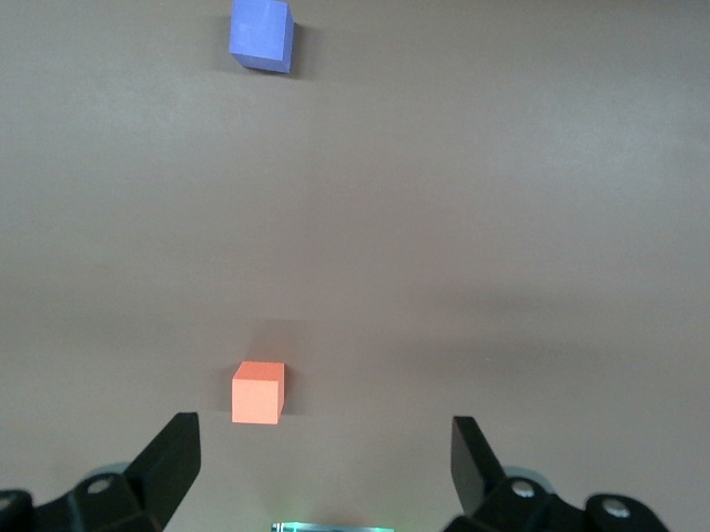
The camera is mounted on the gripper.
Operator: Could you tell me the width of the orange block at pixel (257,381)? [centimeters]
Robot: About 6.6 cm, judging by the image.
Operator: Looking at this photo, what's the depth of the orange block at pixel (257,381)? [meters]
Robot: 0.560 m from the camera.
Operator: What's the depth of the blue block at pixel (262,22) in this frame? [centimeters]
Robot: It's about 47.8 cm away.
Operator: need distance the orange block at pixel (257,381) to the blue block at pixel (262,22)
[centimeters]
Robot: Just about 43.3 cm.
